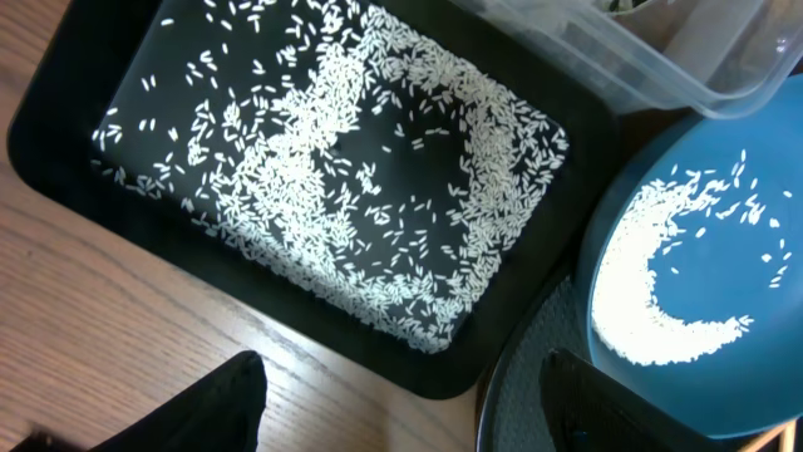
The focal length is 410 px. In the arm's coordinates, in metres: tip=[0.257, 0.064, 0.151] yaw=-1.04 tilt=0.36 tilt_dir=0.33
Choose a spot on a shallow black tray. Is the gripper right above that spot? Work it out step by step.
Shallow black tray: pixel (104, 25)
Where the gripper would land: (385, 253)
Offset right in the picture ~ -0.148 m
Offset up in the picture ~ 0.125 m
Picture right, in the arm's axes = (cos(yaw), sin(yaw)) = (cos(-1.04), sin(-1.04)) = (0.506, -0.862)
Picture up, in the arm's axes = (-sin(yaw), cos(yaw)) = (0.862, 0.506)
Move = offset right * picture right + offset up * picture up = -0.148 * (0.506, -0.862) + 0.125 * (0.862, 0.506) = (0.033, 0.191) m
Goal = tip + move = (0.257, 0.064) + (0.033, 0.191) = (0.290, 0.255) m
Length of the move = sqrt(0.033**2 + 0.191**2) = 0.194 m
Lined up (within 0.02 m)? 0.194 >= 0.02, so no
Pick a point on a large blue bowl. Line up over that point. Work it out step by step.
Large blue bowl: pixel (732, 393)
Where the gripper would land: (385, 253)
Offset right in the picture ~ 0.231 m
Offset up in the picture ~ -0.093 m
Picture right, in the arm's axes = (cos(yaw), sin(yaw)) = (cos(-1.04), sin(-1.04)) = (0.506, -0.862)
Picture up, in the arm's axes = (-sin(yaw), cos(yaw)) = (0.862, 0.506)
Move = offset right * picture right + offset up * picture up = 0.231 * (0.506, -0.862) + (-0.093) * (0.862, 0.506) = (0.037, -0.246) m
Goal = tip + move = (0.257, 0.064) + (0.037, -0.246) = (0.294, -0.182) m
Length of the move = sqrt(0.037**2 + (-0.246)**2) = 0.249 m
Already lined up (within 0.02 m)? 0.249 >= 0.02, so no
